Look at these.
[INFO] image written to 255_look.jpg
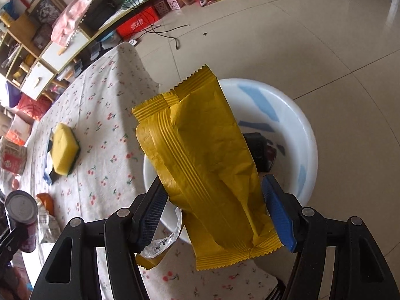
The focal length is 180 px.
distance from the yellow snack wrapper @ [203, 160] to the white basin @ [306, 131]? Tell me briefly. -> I'd say 11.7 cm.
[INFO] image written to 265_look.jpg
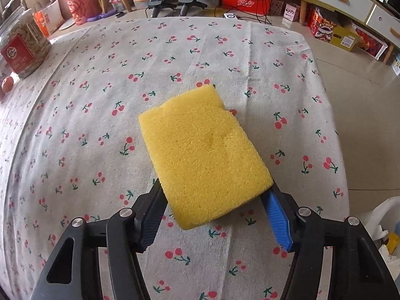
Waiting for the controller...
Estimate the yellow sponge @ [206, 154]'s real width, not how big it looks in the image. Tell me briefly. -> 6.0 cm or so.
